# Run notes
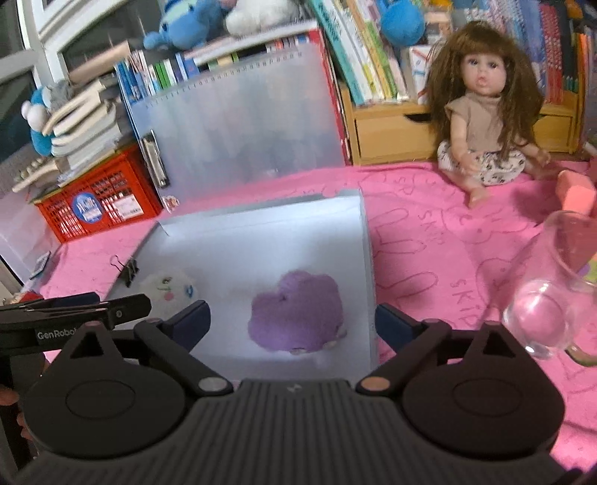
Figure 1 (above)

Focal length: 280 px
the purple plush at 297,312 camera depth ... 21 cm
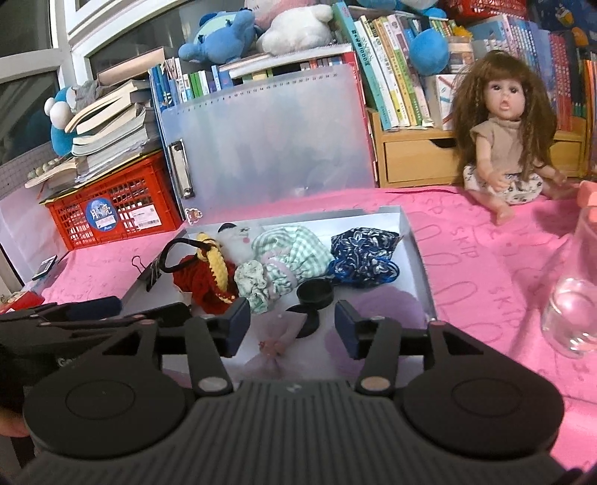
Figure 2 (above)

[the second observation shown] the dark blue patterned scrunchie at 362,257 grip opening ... 6 cm
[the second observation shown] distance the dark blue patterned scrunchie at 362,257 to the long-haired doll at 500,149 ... 28 cm
